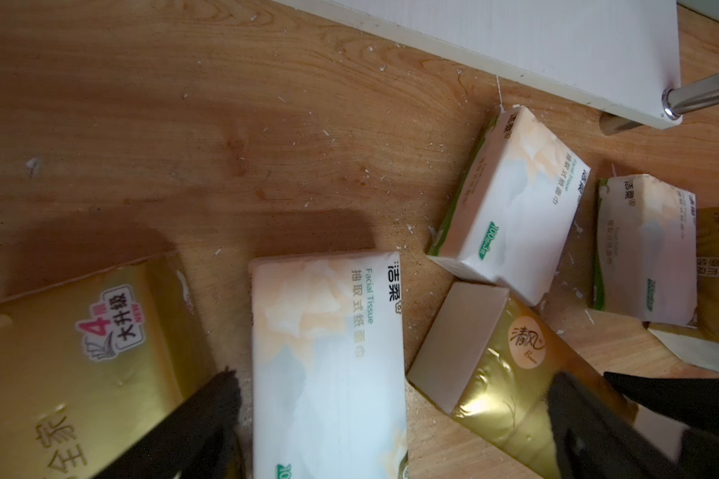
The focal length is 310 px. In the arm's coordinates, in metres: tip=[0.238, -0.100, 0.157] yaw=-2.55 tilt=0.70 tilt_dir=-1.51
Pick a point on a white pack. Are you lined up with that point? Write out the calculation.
White pack: at (325, 365)
Spot straight below the gripper: (327, 324)
Error right in the image: about 0.000 m
Error up in the image: about -0.020 m
Image right, in the arm's axes = (cos(yaw), sin(yaw)) = (cos(-2.55), sin(-2.55)) = (-0.830, -0.558)
Image up, in the arm's axes = (-sin(yaw), cos(yaw)) = (0.558, -0.830)
Move = error right * image right + error up * image up = 0.000 * (-0.830, -0.558) + (-0.020) * (0.558, -0.830) = (-0.011, 0.017) m
New position = tip + move = (0.238, -0.100) + (-0.011, 0.017) = (0.227, -0.083) m
Length of the move = sqrt((-0.011)^2 + 0.017^2) = 0.02025 m
Lined up (within 0.02 m)? 0.02025 >= 0.02, so no
